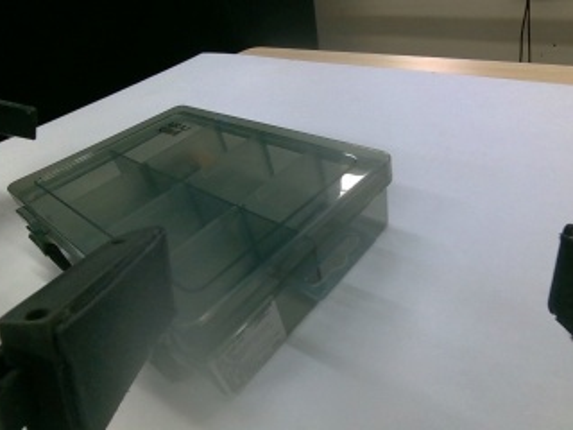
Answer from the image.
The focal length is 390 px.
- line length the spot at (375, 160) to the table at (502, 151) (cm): 12.0
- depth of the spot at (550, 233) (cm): 19.0
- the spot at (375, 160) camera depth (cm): 19.8
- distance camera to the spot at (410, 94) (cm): 35.7
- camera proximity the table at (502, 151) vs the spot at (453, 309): spot at (453, 309)
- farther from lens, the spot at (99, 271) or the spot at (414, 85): spot at (414, 85)
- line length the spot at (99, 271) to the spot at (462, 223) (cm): 19.3
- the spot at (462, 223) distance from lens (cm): 21.1
